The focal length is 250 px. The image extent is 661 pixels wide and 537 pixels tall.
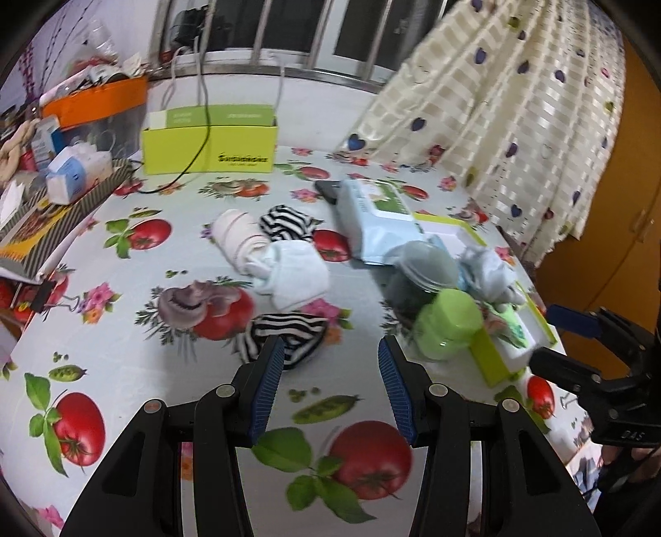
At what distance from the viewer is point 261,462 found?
0.454 feet

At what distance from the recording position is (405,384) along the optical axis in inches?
3.19

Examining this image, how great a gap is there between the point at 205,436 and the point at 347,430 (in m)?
0.14

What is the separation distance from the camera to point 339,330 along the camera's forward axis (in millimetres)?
237

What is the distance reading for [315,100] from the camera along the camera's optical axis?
0.52 meters

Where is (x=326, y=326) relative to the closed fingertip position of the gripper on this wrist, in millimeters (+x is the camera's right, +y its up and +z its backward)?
(-1, -8, -90)

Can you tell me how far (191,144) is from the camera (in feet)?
1.22

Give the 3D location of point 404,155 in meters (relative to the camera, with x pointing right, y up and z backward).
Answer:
(0.208, 0.335, -0.623)

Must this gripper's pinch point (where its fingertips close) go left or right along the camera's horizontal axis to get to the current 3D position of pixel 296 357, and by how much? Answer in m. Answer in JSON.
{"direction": "left", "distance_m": 0.025}

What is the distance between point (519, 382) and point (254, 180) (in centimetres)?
51.8

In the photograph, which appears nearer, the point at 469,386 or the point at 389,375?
the point at 389,375

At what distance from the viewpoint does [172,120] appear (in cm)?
32.9

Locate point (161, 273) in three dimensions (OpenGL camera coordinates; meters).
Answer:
(-0.182, 0.004, -0.233)

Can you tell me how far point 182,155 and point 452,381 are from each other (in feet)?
1.79

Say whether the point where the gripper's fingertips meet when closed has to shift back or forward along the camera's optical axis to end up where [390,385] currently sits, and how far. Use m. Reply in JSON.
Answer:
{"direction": "back", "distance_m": 0.035}

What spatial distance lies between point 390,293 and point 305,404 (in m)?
0.15

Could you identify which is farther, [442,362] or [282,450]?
[442,362]

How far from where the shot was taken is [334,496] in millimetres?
129

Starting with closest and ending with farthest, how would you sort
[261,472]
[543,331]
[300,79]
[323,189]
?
[261,472] < [543,331] < [323,189] < [300,79]

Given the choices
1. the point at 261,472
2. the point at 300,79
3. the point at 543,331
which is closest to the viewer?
the point at 261,472

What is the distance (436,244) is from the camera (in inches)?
12.22

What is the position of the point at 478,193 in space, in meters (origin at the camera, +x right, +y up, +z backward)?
(0.451, 0.254, -0.640)

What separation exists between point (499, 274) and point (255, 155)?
44.4 cm

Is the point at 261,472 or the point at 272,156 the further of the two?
the point at 272,156

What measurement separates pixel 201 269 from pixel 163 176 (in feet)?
0.96

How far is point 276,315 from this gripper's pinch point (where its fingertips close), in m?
0.09

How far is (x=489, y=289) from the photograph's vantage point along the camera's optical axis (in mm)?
259
